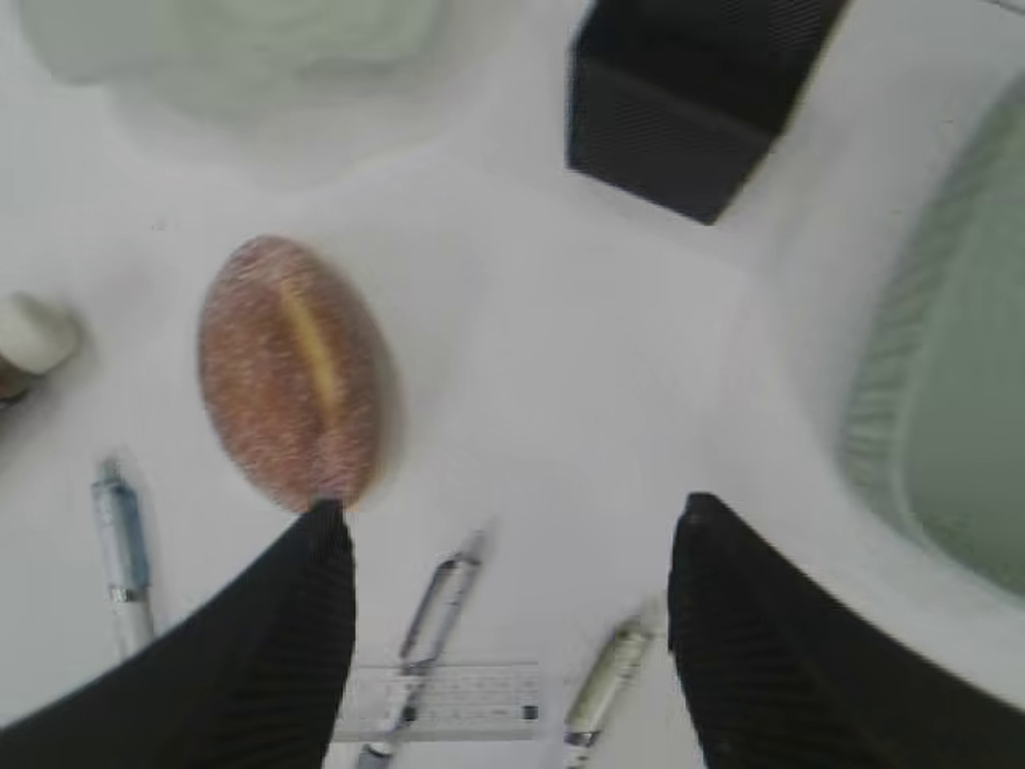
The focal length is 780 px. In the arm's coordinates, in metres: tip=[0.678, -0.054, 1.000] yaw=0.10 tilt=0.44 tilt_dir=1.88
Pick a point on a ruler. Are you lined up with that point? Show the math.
Ruler: at (474, 704)
Where the gripper would land: (547, 412)
Offset right in the image ≈ -0.031 m
Offset up in the image ≈ -0.120 m
Image right, in the arm's axes = (cos(yaw), sin(yaw)) = (cos(0.10), sin(0.10)) = (0.995, 0.100)
Image up, in the arm's axes = (-sin(yaw), cos(yaw)) = (-0.100, 0.995)
Move = offset right · image right + offset up · image up = -0.031 · (0.995, 0.100) + (-0.120) · (-0.100, 0.995) = (-0.019, -0.122) m
Goal = tip + move = (0.678, -0.054) + (-0.019, -0.122) = (0.659, -0.176) m
Length of the move = √((-0.019)² + (-0.122)²) = 0.123 m
Lined up (within 0.02 m)? 0.123 ≥ 0.02, so no
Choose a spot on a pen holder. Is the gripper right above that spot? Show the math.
Pen holder: at (684, 87)
Where the gripper would land: (547, 412)
Offset right in the image ≈ 0.045 m
Offset up in the image ≈ 0.106 m
Image right, in the arm's axes = (cos(yaw), sin(yaw)) = (cos(0.10), sin(0.10)) = (0.995, 0.100)
Image up, in the arm's axes = (-sin(yaw), cos(yaw)) = (-0.100, 0.995)
Move = offset right · image right + offset up · image up = 0.045 · (0.995, 0.100) + 0.106 · (-0.100, 0.995) = (0.034, 0.110) m
Goal = tip + move = (0.678, -0.054) + (0.034, 0.110) = (0.712, 0.056) m
Length of the move = √(0.034² + 0.110²) = 0.115 m
Lined up (within 0.02 m)? 0.115 ≥ 0.02, so no
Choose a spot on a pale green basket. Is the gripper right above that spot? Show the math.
Pale green basket: at (934, 431)
Where the gripper would land: (547, 412)
Offset right in the image ≈ 0.159 m
Offset up in the image ≈ -0.008 m
Image right, in the arm's axes = (cos(yaw), sin(yaw)) = (cos(0.10), sin(0.10)) = (0.995, 0.100)
Image up, in the arm's axes = (-sin(yaw), cos(yaw)) = (-0.100, 0.995)
Move = offset right · image right + offset up · image up = 0.159 · (0.995, 0.100) + (-0.008) · (-0.100, 0.995) = (0.159, 0.008) m
Goal = tip + move = (0.678, -0.054) + (0.159, 0.008) = (0.837, -0.046) m
Length of the move = √(0.159² + 0.008²) = 0.159 m
Lined up (within 0.02 m)? 0.159 ≥ 0.02, so no
